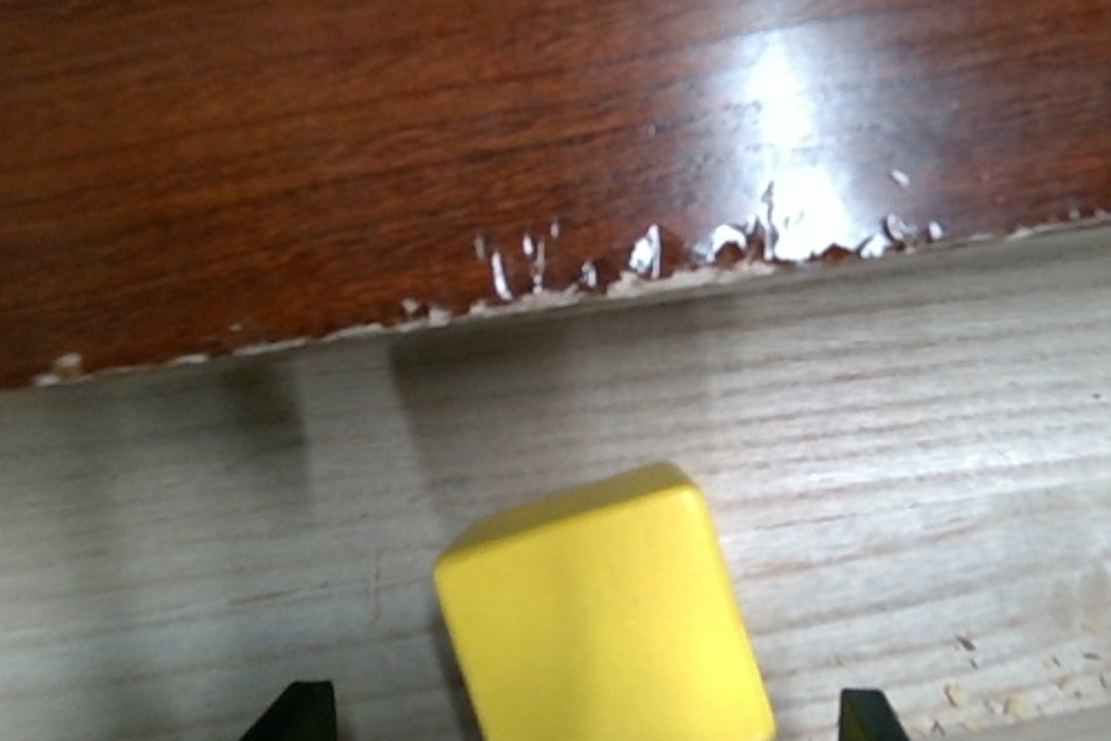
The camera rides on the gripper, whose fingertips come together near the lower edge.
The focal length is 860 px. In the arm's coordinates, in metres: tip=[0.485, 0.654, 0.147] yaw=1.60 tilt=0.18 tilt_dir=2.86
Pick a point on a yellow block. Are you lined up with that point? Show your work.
Yellow block: pixel (603, 638)
Going straight down, the gripper lands at: (595, 708)
Offset right in the picture: about 0.001 m
Offset up in the picture: about 0.017 m
Picture right, in the arm's axes = (cos(yaw), sin(yaw)) = (cos(1.60), sin(1.60)) = (-0.029, 1.000)
Picture up, in the arm's axes = (-sin(yaw), cos(yaw)) = (-1.000, -0.029)
Move = offset right * picture right + offset up * picture up = 0.001 * (-0.029, 1.000) + 0.017 * (-1.000, -0.029) = (-0.017, 0.001) m
New position = tip + move = (0.485, 0.654) + (-0.017, 0.001) = (0.468, 0.655) m
Distance to move = sqrt((-0.017)^2 + 0.001^2) = 0.017 m
Lined up (within 0.02 m)? 0.017 < 0.02, so yes
